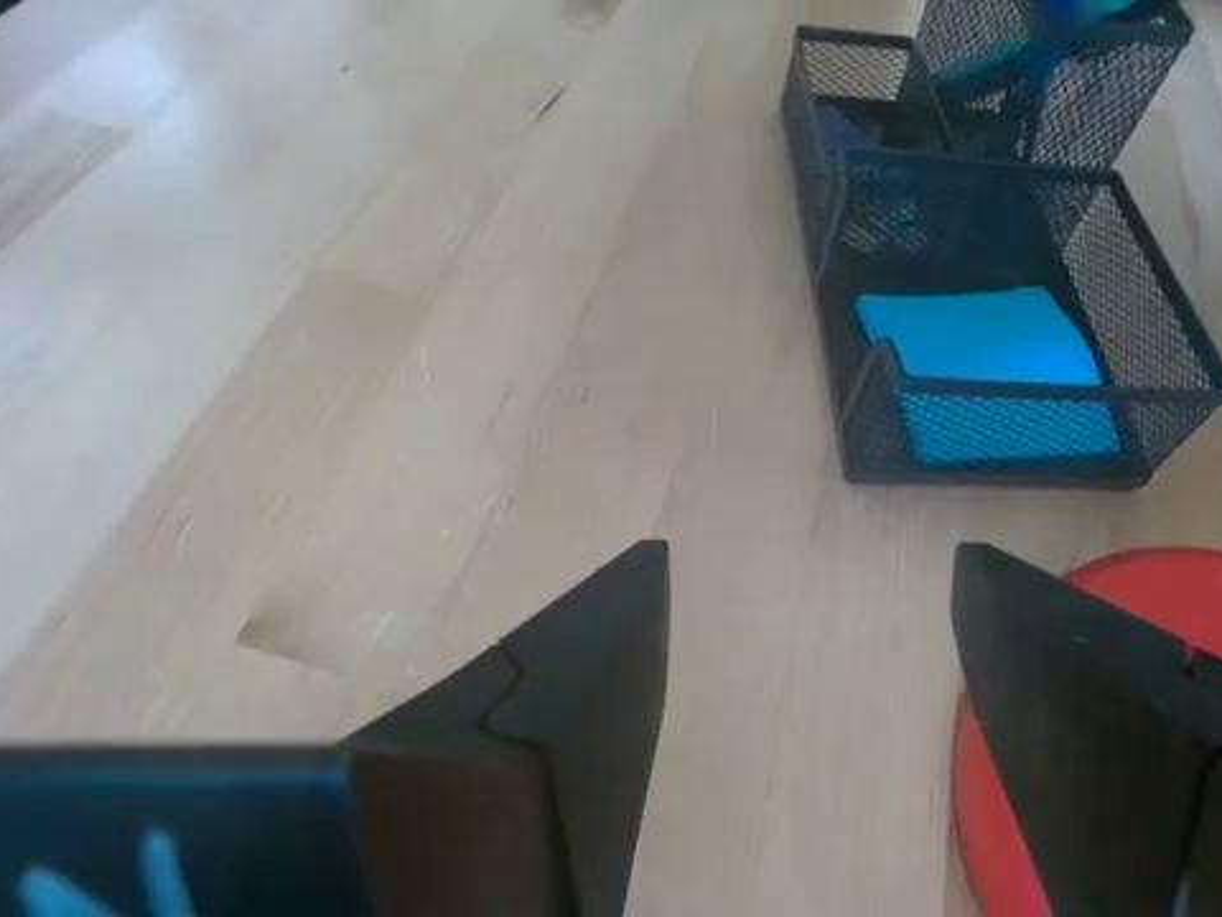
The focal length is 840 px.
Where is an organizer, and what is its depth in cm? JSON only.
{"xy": [945, 238], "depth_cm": 32.8}
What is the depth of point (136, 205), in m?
0.295
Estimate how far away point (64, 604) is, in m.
0.212
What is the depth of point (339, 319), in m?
0.278
